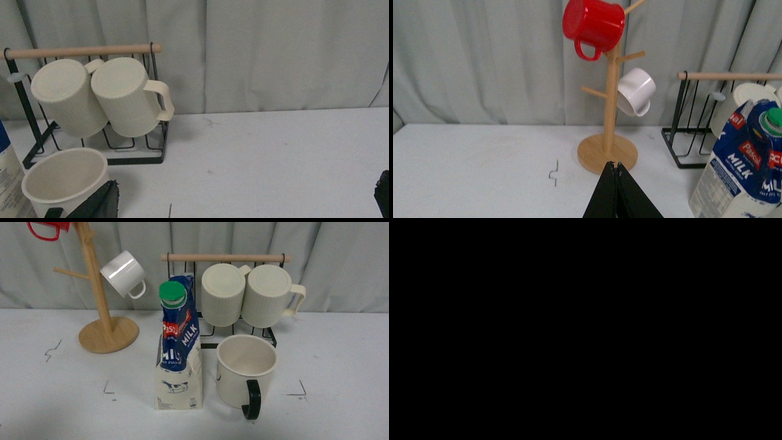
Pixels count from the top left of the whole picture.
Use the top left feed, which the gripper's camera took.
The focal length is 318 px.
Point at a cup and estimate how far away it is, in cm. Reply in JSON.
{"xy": [65, 180], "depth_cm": 41.5}
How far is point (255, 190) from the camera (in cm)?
45.3
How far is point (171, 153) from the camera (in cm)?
53.2
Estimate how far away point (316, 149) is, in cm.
53.0
